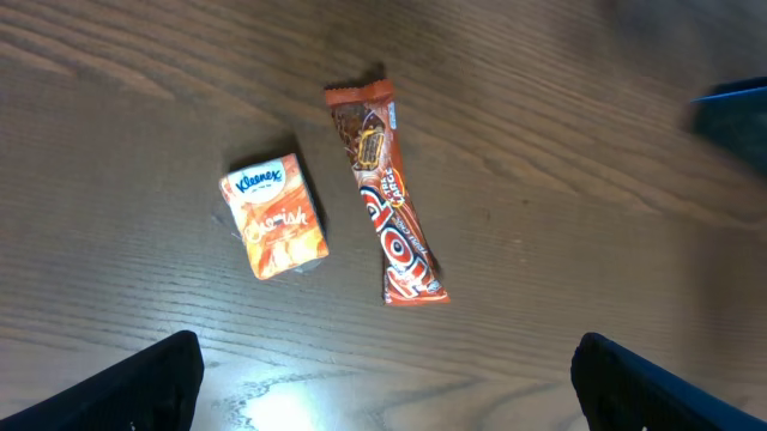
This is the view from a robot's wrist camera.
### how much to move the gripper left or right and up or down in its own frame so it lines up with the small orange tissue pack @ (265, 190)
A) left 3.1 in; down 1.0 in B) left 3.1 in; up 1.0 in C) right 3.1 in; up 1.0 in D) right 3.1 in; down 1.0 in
A) left 3.1 in; down 1.0 in

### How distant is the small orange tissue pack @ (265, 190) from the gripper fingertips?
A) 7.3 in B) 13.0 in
A) 7.3 in

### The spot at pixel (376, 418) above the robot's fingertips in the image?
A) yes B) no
B) no

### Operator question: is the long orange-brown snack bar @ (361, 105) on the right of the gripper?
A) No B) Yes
A) No

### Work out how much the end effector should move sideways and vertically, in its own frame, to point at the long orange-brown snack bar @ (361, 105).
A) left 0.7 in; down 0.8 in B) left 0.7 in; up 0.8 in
B) left 0.7 in; up 0.8 in

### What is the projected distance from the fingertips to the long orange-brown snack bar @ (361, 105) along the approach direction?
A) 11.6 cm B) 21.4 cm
B) 21.4 cm

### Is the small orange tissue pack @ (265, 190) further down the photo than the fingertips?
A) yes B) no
B) no

